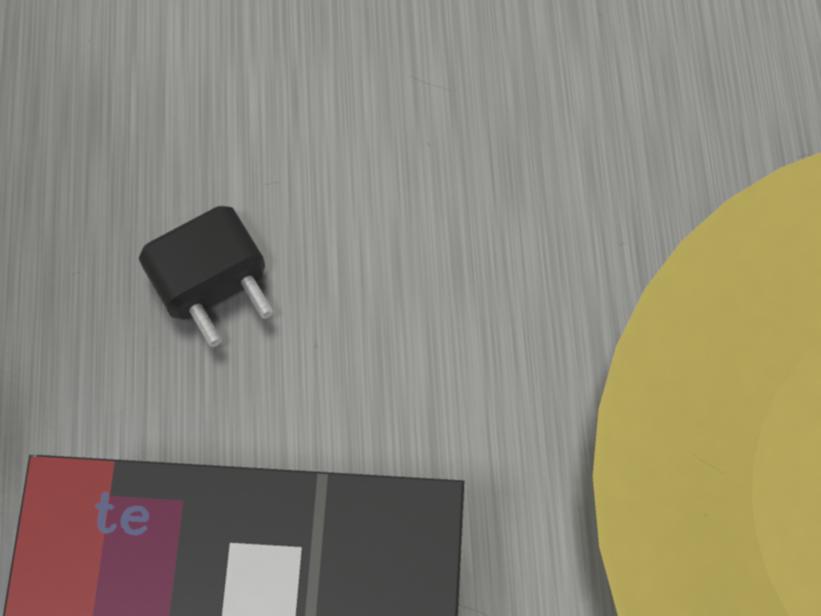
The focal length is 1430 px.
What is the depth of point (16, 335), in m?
0.47
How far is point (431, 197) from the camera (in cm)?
48.9
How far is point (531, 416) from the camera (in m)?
0.46
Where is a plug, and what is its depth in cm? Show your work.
Position in the image: (205, 267)
Opposite edges: (163, 304), (259, 251)
Size in the image = √((259 - 163)² + (304 - 251)²) = 110 px
True size ≈ 3.5 cm
Distance from the camera = focal length × true size / size in the image = 1430 × 3.5 / 110 = 45.5 cm
